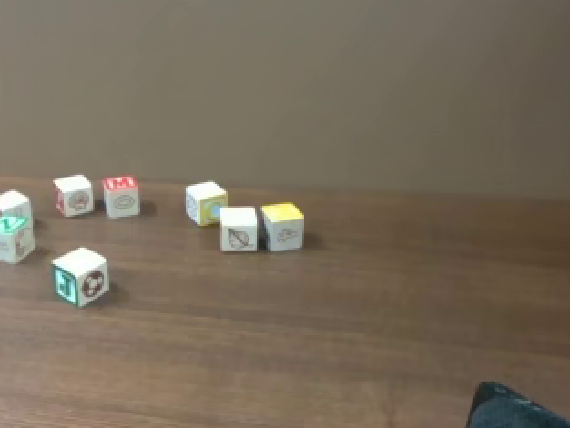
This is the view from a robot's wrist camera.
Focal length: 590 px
From where this photo was taken, how far away is the spot at pixel (416,172), in mm? Leave out the unit.
Answer: 641
From where this photo was taken, how far away is the spot at pixel (501,170), in mm? Leave out the unit.
Answer: 640
From where this photo was taken, how far away is the spot at pixel (527,372), in mm? Leave out the unit.
Answer: 406
From where this photo was taken, how far away is the spot at pixel (28,17), in mm? Leave out the unit.
Answer: 556
From where this photo was taken, how far away is the spot at pixel (122,212), in mm? Leave out the unit.
Answer: 560
From where this photo was taken, how far away is the spot at pixel (61,73), in mm? Leave out the unit.
Answer: 585
